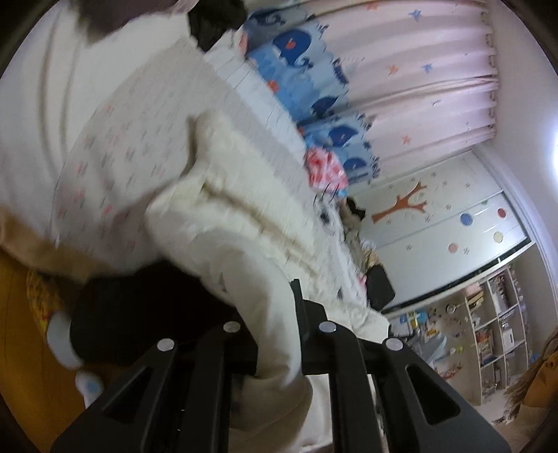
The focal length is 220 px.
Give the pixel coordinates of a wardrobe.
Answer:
(453, 223)

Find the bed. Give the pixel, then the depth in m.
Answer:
[115,139], 0.169 m

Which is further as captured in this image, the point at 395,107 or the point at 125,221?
the point at 395,107

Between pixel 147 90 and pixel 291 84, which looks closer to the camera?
pixel 147 90

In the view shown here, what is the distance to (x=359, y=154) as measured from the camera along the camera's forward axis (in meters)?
1.578

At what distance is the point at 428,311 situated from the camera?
1.638m

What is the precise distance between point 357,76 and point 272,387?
1.529m

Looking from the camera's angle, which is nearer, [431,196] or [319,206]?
[319,206]

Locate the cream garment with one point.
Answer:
(223, 223)

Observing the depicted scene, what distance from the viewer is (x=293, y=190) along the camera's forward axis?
0.838 m

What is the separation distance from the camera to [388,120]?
49.81 inches

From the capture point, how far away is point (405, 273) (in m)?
1.593

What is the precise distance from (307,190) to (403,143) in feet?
3.714

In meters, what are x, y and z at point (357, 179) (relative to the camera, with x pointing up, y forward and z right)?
(0.497, 1.846, 0.707)

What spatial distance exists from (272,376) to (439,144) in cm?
223.9

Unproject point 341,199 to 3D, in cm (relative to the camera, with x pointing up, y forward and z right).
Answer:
(25.1, 150.5, 44.3)

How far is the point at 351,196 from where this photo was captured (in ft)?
6.970

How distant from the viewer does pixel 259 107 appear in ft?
2.773

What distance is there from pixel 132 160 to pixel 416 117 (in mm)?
1806

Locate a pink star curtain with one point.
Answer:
(419, 70)

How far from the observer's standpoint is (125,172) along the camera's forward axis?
185 mm
